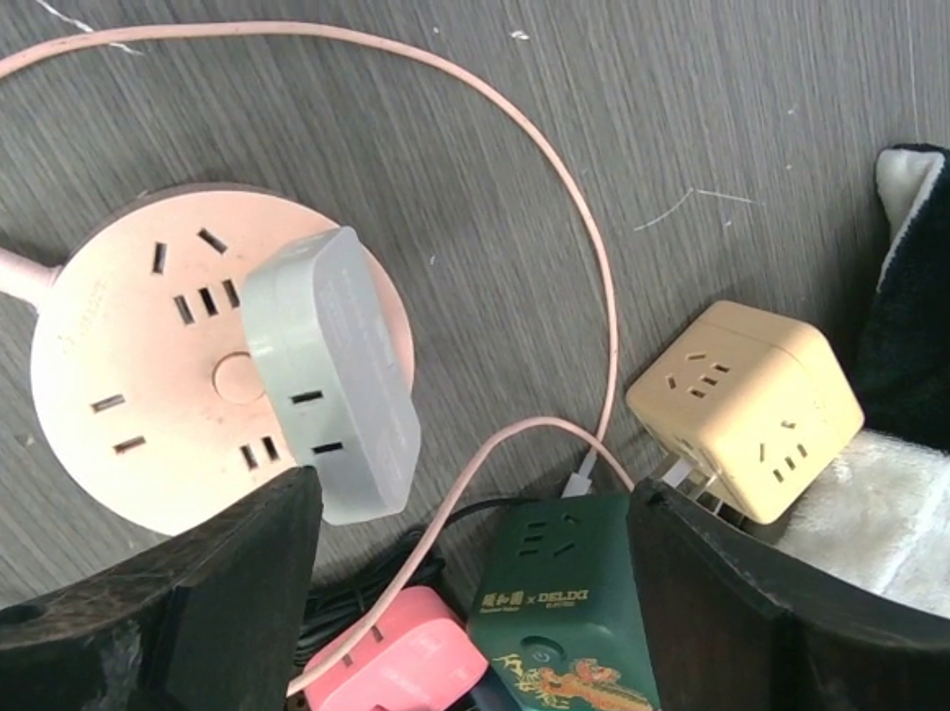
Camera's view: is rightward or leftward the way to push the green adapter so it ends up touching the cream cube socket?
rightward
Which sits closer to the frame's right border: the cream cube socket or the green adapter?
the cream cube socket
If the gripper ignored the item closer to the image's top edge, which of the cream cube socket or the green adapter would it pick?
the green adapter
If the picture loses rows of pixels from its top, does the cream cube socket outlast the green adapter?
no
